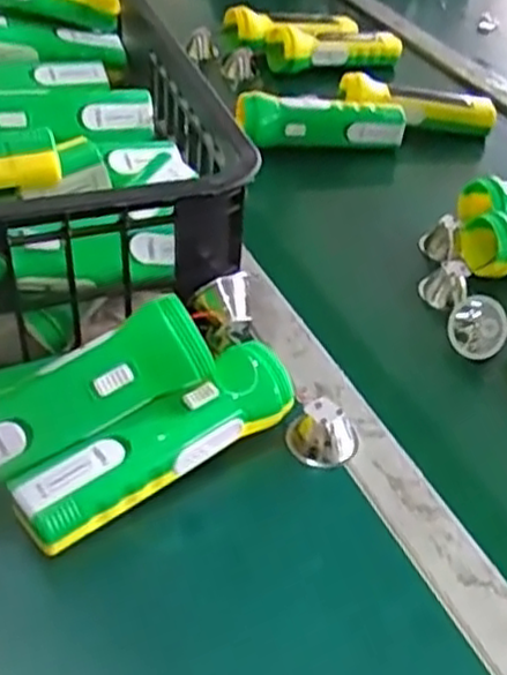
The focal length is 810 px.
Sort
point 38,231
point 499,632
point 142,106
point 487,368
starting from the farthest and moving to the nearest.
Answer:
1. point 142,106
2. point 487,368
3. point 38,231
4. point 499,632

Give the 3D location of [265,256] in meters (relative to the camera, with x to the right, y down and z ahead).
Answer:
(0.014, -0.094, 0.953)

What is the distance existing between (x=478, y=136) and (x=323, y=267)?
0.22 meters

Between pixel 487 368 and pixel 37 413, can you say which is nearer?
pixel 37 413

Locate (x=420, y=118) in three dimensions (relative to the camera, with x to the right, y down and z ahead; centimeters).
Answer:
(17.5, -22.9, 84.4)

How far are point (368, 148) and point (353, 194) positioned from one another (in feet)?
0.18

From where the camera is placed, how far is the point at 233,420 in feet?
1.52

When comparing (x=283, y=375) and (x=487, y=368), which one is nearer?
(x=283, y=375)

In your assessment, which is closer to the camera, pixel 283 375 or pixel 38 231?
pixel 38 231

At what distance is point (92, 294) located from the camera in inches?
19.75

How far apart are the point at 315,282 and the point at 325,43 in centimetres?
28.8

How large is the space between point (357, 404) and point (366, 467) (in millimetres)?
57

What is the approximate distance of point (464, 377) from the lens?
0.62 m

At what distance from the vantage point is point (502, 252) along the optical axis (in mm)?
637

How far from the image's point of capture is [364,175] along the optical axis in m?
0.86

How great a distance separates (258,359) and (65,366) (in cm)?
11.5

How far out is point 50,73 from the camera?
0.69 metres

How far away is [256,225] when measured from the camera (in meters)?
0.92

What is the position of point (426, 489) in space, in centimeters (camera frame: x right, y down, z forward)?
(10.4, 9.2, 48.3)

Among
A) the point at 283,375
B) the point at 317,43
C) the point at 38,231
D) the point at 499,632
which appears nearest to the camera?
the point at 499,632

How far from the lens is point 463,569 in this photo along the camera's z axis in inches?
17.01

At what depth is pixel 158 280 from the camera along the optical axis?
0.51 metres

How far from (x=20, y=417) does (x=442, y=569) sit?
0.784 ft
